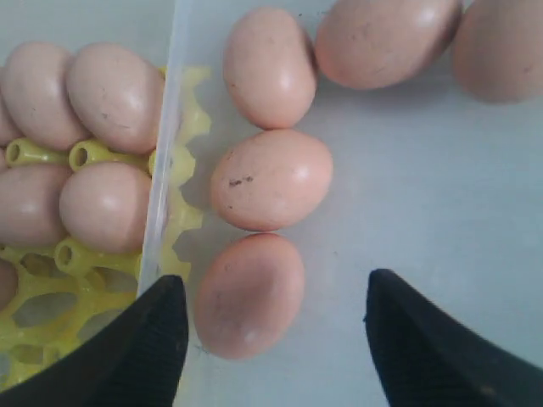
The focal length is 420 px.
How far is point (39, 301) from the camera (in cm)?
23.3
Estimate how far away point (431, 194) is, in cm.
18.0
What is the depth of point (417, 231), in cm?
18.0
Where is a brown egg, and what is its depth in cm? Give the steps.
Location: (115, 88)
Endpoints: (107, 144), (120, 46)
Apparent size = √((120 - 107)² + (144 - 46)²) = 99 px
Real size ≈ 4.5 cm
Distance from the camera = focal length × real size / apparent size = 420 × 4.5 / 99 = 19.1 cm
